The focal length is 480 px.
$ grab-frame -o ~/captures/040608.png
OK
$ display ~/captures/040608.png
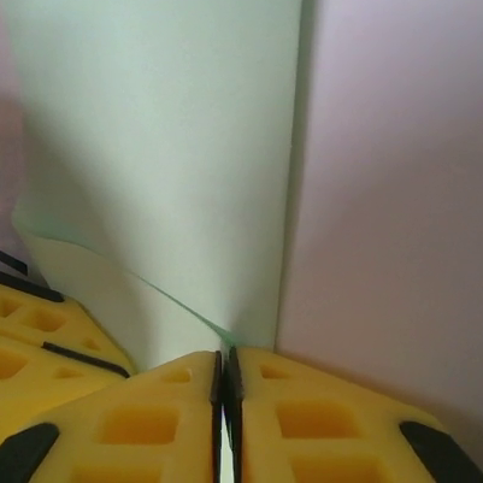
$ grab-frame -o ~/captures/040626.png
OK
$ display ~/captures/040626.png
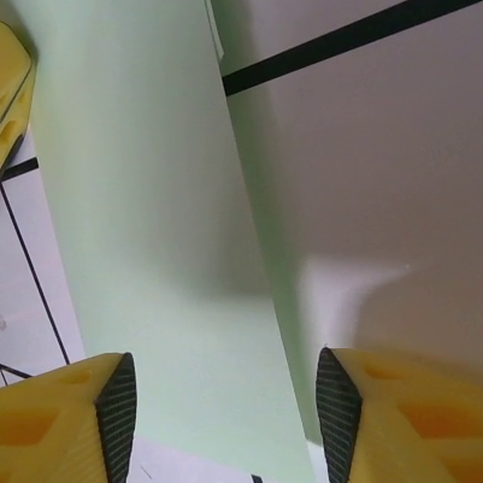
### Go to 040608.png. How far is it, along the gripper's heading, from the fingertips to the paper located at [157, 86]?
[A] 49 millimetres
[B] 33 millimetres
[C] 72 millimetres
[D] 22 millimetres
[B] 33 millimetres

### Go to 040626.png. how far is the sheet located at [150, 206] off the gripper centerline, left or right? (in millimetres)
20 millimetres left

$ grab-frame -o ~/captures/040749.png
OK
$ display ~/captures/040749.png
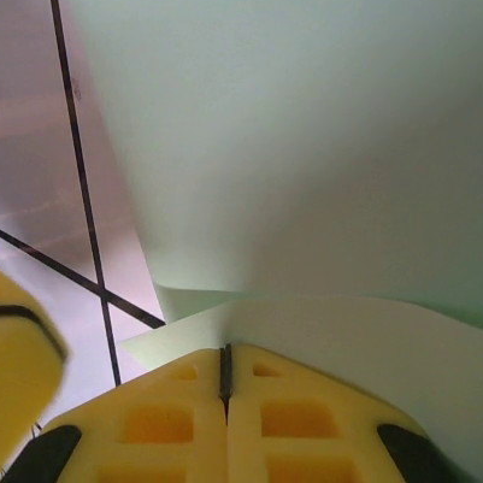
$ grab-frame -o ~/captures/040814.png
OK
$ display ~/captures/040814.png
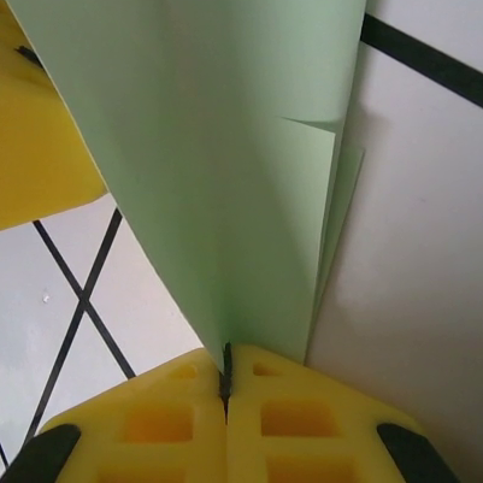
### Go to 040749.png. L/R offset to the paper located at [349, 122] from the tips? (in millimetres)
16 millimetres right

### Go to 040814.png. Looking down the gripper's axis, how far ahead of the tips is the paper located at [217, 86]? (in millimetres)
12 millimetres

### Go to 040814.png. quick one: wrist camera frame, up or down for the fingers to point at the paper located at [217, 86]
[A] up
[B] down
[A] up

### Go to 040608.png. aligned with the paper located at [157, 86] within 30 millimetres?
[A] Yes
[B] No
[B] No

